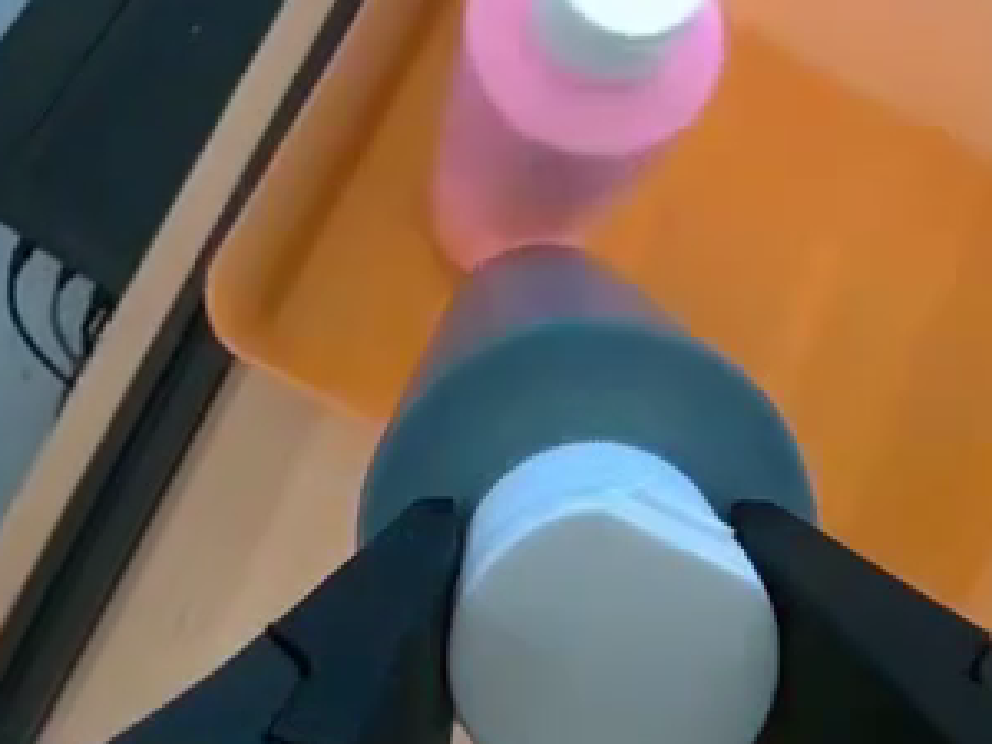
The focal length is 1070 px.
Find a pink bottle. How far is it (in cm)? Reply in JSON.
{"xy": [593, 14], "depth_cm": 17.4}
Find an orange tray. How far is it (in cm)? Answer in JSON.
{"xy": [967, 223], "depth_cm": 34.7}
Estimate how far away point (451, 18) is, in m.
0.333
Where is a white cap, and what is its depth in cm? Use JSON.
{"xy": [616, 646], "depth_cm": 8.7}
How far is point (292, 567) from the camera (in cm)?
31.5
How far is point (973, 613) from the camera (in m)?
0.335
